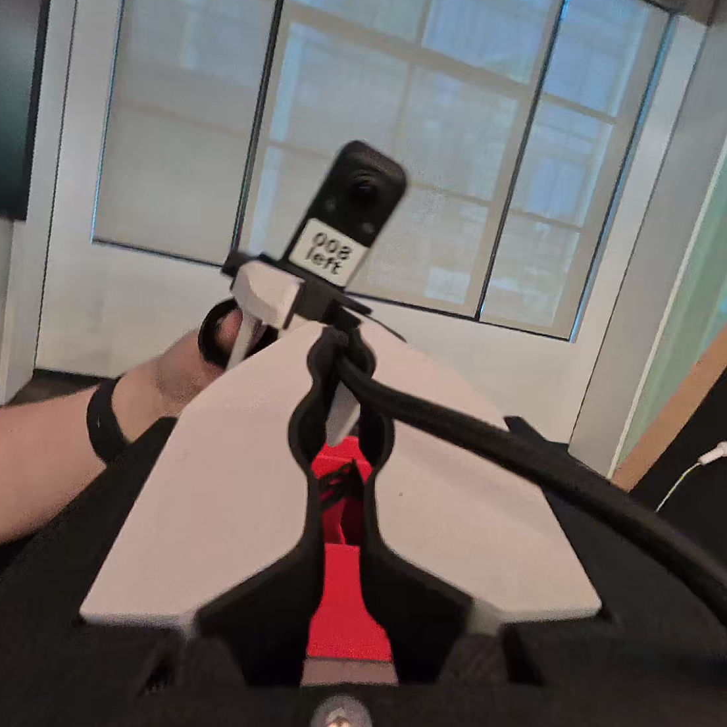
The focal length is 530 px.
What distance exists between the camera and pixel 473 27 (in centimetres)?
294.2

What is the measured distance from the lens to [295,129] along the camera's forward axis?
111.96 inches

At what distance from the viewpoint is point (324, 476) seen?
0.557 metres

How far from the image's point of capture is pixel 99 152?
2.559 metres

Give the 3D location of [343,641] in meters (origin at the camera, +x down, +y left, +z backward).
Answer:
(0.207, 0.015, -0.397)

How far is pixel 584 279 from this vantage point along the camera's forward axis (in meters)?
3.516

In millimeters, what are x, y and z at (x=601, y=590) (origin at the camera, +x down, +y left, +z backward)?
(29, -30, -68)

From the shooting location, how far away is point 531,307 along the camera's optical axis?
3.479m

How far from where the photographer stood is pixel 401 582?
7.0cm

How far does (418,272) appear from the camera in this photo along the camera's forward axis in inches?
127.01

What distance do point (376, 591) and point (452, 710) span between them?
2.4cm

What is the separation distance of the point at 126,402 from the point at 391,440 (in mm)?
298

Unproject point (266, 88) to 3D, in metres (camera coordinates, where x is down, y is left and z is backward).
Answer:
(-1.444, 0.511, -2.752)

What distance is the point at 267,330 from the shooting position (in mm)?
238

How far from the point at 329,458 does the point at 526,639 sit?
1.689ft

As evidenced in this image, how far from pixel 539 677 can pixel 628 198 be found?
383.5 centimetres
